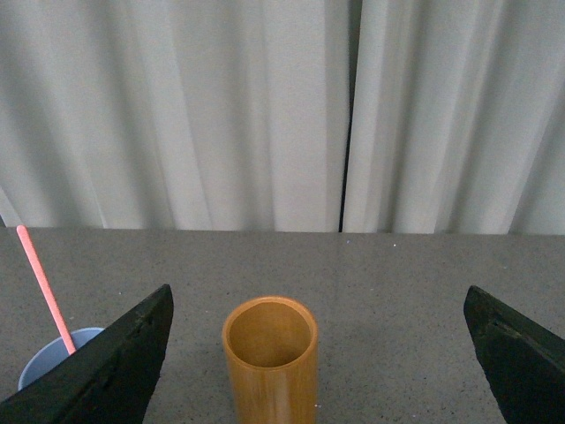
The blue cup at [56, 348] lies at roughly 32 cm from the camera.
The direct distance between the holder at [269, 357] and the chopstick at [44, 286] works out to 22 cm.
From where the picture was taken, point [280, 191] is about 63 cm away.
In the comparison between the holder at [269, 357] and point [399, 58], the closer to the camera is the holder at [269, 357].
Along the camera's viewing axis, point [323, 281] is 54 cm out.
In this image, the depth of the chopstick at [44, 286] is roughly 31 cm.
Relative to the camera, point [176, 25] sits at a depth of 48 cm.
